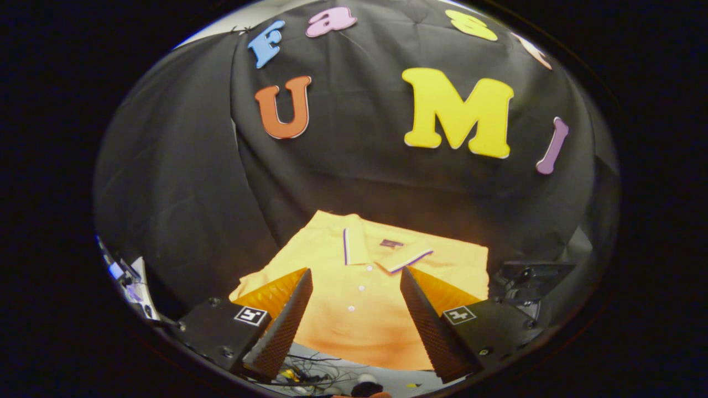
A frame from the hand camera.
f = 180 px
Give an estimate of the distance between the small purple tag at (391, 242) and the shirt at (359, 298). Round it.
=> Approx. 12 cm.
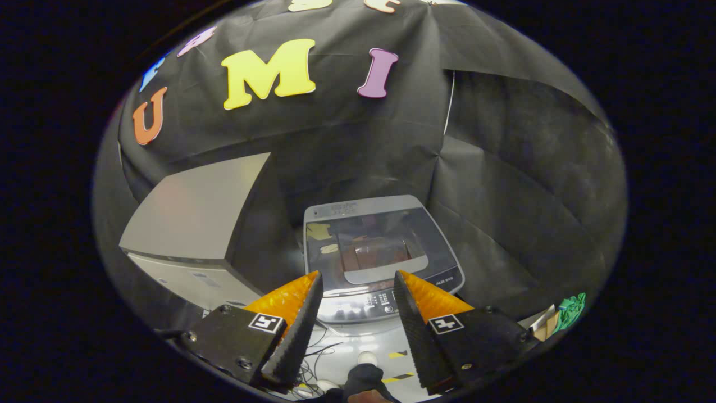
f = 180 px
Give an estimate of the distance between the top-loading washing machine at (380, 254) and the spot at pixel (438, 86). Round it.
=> Approx. 77 cm.
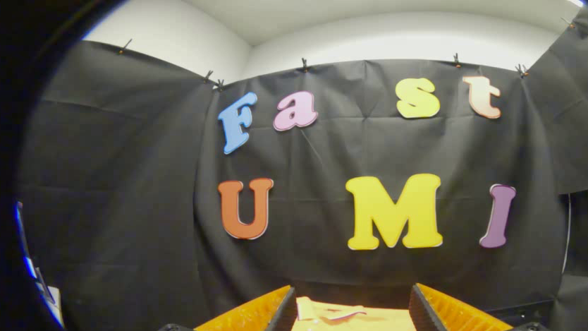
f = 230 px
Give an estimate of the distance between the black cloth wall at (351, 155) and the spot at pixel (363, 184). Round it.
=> Approx. 14 cm.
